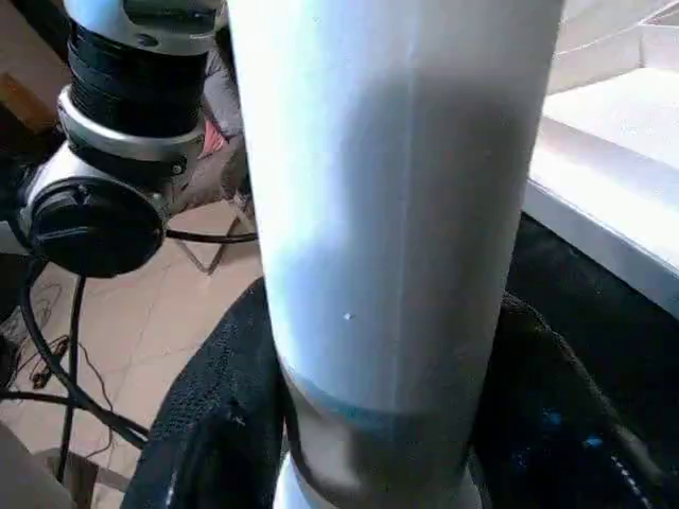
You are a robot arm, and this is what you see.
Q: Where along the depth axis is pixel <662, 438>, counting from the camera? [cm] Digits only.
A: 16.4
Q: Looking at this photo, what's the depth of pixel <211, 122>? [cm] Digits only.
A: 148.7
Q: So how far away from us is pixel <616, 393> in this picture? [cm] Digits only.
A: 18.0
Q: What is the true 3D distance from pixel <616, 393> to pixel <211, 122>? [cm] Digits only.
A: 153.4
